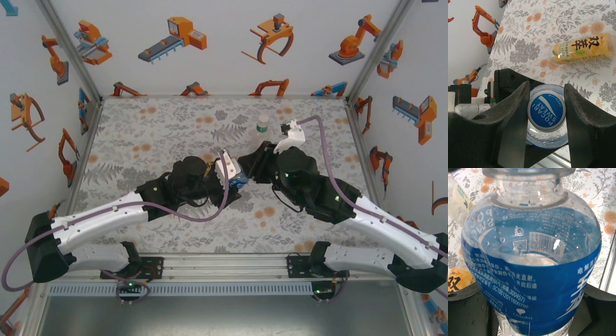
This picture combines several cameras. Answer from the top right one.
The yellow-labelled bottle at pixel (583, 48): still ahead of the fingertips after they advance 20 inches in the direction they face? True or false? False.
How far across, left or right, is the yellow-labelled bottle at pixel (583, 48) from the jaws? Right 3 inches.
Camera distance of the blue-topped bottle cap at pixel (546, 111)? Roughly 5 inches.
